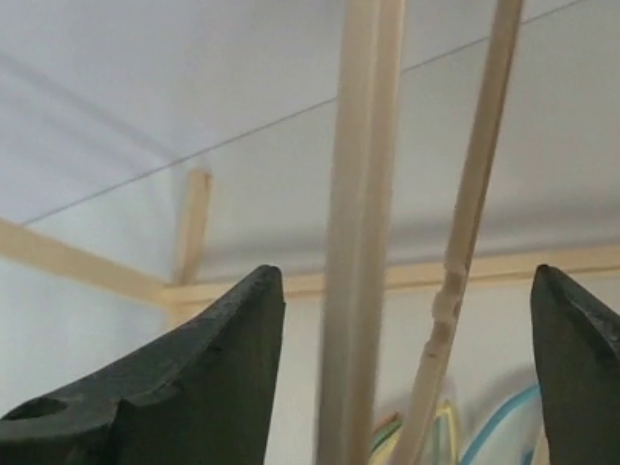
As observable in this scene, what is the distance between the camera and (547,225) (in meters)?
0.517

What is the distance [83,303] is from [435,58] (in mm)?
447

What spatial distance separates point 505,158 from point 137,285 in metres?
0.349

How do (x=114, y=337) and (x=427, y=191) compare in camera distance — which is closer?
(x=427, y=191)

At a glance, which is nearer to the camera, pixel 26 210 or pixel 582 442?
pixel 582 442

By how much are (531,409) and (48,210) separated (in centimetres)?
58.4

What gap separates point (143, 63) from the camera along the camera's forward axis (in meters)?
0.587

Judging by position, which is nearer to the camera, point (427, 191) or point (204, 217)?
point (427, 191)

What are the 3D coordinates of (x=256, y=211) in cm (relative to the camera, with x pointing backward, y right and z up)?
(-66.8, -4.9, 2.1)

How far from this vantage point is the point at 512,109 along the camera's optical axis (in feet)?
1.851

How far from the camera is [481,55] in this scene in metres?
0.594

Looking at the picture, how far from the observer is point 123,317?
712 millimetres

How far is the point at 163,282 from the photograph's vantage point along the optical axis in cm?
67.6

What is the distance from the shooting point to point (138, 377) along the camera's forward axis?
0.297ft

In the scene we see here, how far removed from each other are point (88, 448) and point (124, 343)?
66.4 cm

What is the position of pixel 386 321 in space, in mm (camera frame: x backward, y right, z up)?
(-562, 67, -76)

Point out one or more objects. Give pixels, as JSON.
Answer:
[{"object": "hanging wooden hanger", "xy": [363, 217]}]

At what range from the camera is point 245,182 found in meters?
0.686
